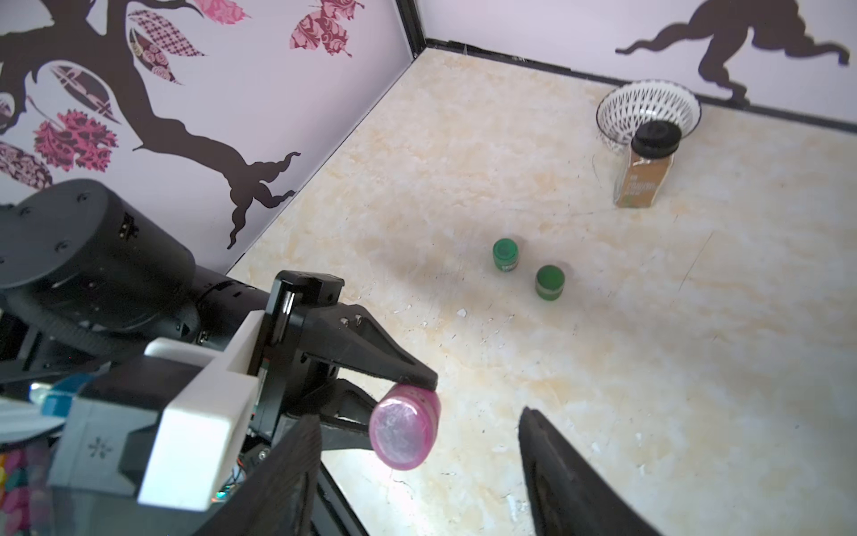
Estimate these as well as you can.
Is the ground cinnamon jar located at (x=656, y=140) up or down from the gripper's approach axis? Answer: You'd move up.
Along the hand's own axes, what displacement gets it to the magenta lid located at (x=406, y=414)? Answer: Move 0.7 cm to the left, 4.1 cm down and 3.6 cm forward.
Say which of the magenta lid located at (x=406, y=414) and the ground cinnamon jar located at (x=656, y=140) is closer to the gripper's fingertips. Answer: It would be the magenta lid.
